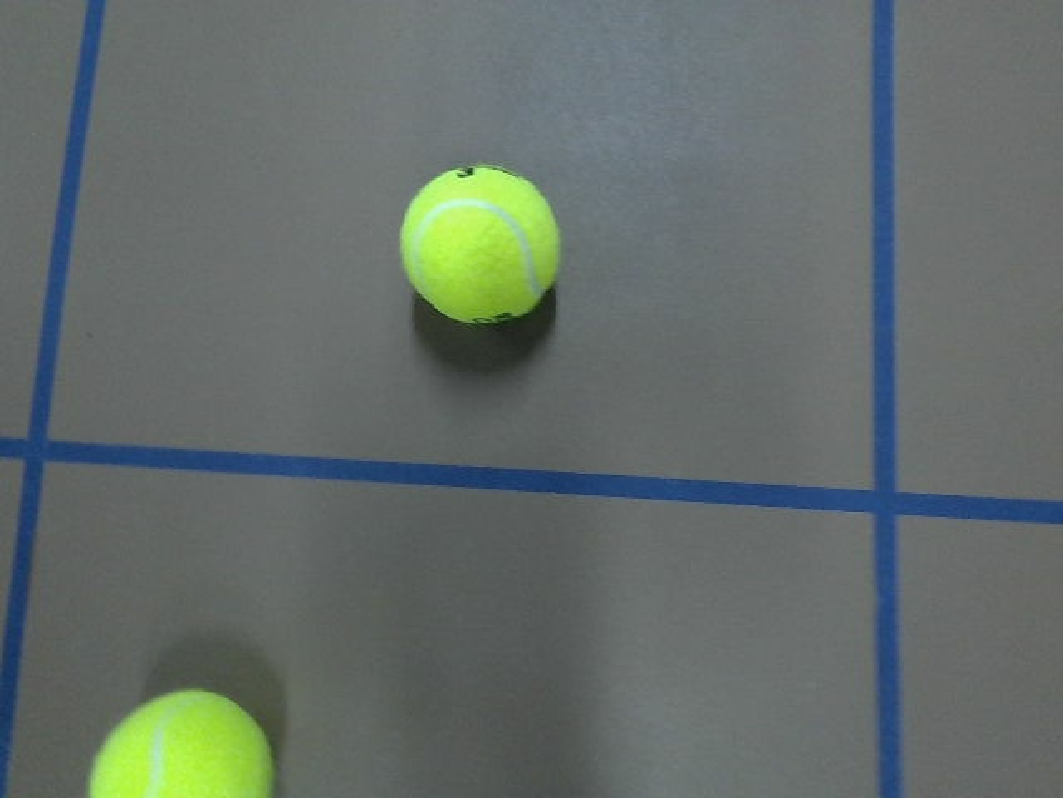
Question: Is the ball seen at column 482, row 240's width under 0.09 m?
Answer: Yep

